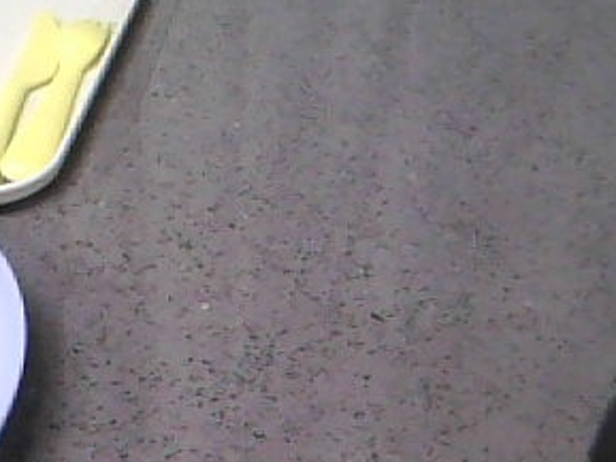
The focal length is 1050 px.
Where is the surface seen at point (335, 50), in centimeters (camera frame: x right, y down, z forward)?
(1.5, -9.9, 58.0)

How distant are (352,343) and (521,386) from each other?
62 mm

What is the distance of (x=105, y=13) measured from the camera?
22.96 inches

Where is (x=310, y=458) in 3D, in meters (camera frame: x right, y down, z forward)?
(0.001, 0.077, 0.356)

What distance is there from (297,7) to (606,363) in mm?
301

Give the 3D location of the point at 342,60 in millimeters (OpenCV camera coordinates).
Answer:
(18, -91, 570)

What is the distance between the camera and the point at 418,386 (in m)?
0.39

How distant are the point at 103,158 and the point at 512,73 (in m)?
0.23

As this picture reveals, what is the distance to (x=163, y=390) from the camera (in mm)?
373

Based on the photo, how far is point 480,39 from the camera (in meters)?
0.60

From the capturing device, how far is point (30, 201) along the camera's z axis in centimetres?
45.3

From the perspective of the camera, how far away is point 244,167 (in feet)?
1.59

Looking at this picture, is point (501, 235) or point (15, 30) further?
point (15, 30)

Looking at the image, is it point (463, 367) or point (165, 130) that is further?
point (165, 130)

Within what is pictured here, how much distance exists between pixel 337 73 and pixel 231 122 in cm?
7.6

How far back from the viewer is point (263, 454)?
1.165 ft

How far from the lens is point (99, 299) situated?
407 millimetres

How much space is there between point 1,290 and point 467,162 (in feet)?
0.77

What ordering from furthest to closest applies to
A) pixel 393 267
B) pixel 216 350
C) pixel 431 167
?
pixel 431 167 → pixel 393 267 → pixel 216 350

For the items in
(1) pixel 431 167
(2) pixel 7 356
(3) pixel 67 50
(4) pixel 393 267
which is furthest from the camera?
(3) pixel 67 50

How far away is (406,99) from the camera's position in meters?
0.55

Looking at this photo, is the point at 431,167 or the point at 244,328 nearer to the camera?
the point at 244,328

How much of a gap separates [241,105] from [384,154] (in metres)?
0.08
